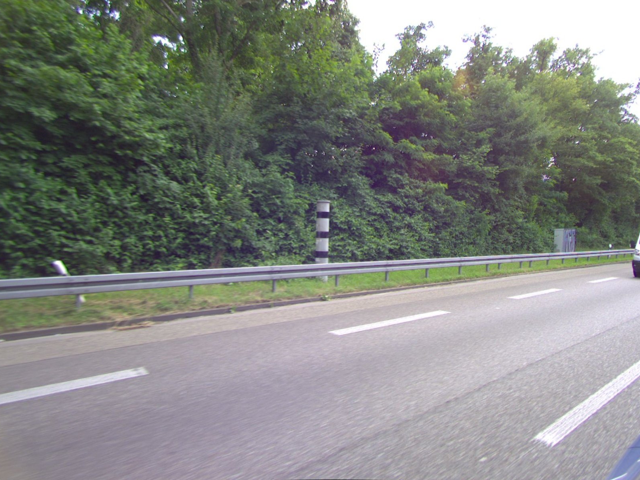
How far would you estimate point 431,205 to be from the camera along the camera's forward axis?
17.4m

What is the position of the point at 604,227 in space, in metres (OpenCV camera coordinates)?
(25.63, -1.10, 34.80)

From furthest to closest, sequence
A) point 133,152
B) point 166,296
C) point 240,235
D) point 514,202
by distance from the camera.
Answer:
point 514,202, point 240,235, point 133,152, point 166,296

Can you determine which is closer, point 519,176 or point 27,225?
point 27,225

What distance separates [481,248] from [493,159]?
20.3 feet

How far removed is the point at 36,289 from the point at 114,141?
4579 mm

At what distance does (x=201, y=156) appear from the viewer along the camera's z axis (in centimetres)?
1209

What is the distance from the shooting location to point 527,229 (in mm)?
23609

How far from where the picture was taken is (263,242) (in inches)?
486

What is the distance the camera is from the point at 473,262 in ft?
48.4

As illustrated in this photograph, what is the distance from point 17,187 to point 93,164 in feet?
5.52

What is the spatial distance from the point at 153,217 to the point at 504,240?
18.7 meters

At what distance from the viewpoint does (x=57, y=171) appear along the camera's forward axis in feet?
32.6

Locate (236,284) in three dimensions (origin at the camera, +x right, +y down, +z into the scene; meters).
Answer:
(-2.13, 1.10, 10.33)

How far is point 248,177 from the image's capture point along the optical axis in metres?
12.6

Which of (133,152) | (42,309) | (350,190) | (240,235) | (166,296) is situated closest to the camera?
(42,309)

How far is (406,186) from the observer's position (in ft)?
54.4

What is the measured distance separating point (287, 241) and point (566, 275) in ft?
37.1

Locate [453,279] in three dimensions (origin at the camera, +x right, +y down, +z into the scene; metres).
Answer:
(4.59, 1.32, 13.56)

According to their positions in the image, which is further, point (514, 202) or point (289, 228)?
point (514, 202)

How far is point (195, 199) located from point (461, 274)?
366 inches

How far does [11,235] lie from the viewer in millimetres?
8440

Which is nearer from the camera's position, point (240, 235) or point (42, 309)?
point (42, 309)
